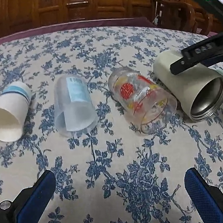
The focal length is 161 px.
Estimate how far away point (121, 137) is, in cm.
23.0
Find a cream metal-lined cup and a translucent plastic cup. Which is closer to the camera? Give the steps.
Cream metal-lined cup: at (191, 89), depth ≈ 21.7 cm
Translucent plastic cup: at (73, 107), depth ≈ 19.4 cm
Depths: 19.4 < 21.7
Closer: translucent plastic cup
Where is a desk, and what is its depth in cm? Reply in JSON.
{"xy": [121, 157], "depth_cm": 21.0}
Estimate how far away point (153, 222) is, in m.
0.16
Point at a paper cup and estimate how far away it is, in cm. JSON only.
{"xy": [7, 115], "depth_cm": 18.1}
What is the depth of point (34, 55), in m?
0.39
